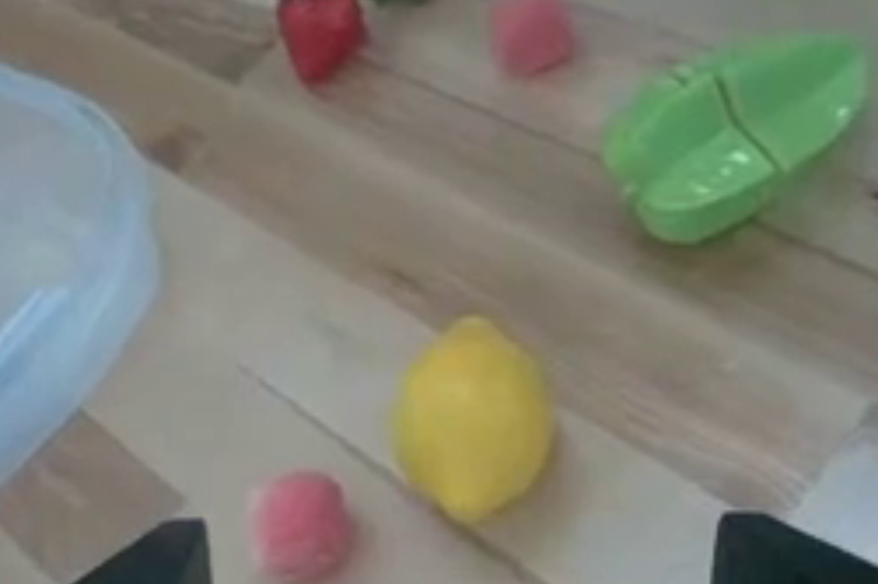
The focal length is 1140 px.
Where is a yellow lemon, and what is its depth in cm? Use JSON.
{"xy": [473, 421], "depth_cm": 28.8}
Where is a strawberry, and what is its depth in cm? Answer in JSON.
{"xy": [320, 8], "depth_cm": 40.8}
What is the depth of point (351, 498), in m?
0.330
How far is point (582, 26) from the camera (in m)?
0.393
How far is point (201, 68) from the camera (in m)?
0.453
